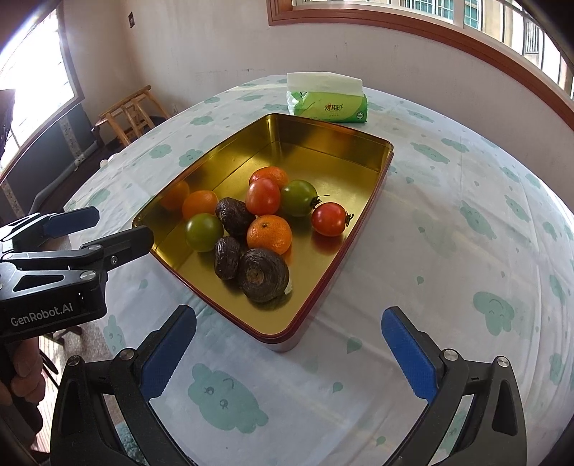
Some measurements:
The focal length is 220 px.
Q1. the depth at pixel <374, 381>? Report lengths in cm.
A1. Depth: 12.9 centimetres.

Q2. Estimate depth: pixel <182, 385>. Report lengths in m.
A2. About 0.134 metres from the camera.

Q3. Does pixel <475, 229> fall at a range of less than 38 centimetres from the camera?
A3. Yes

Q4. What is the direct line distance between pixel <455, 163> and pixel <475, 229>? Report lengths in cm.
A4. 14.7 centimetres or so.

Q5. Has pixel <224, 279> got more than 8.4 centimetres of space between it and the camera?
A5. Yes

